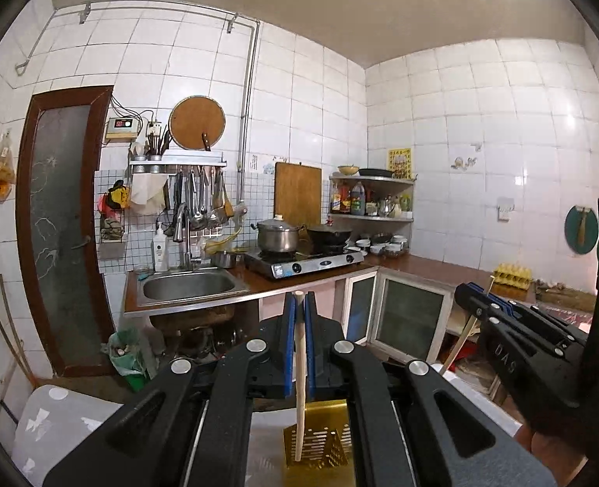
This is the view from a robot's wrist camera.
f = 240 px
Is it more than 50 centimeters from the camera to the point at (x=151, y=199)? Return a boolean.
True
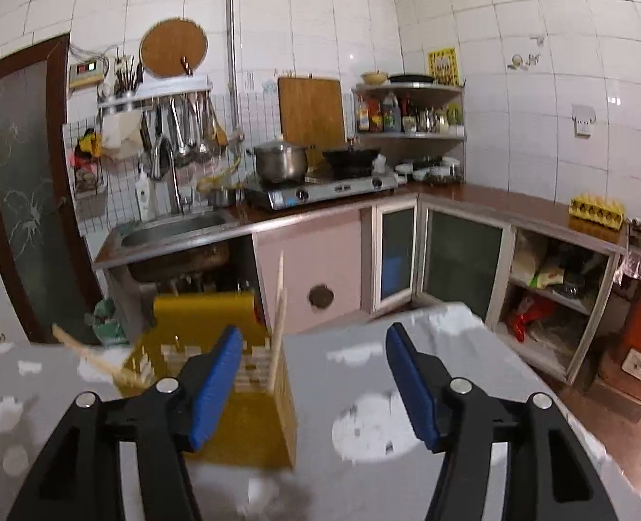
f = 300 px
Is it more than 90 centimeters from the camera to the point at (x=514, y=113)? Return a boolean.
True
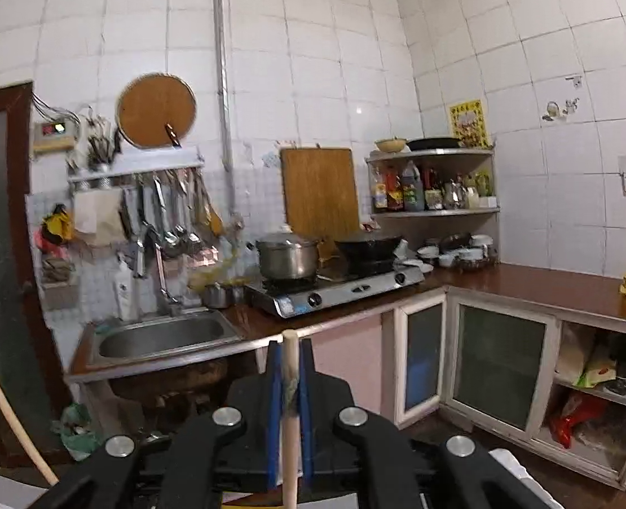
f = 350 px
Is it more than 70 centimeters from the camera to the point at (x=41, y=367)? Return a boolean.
True
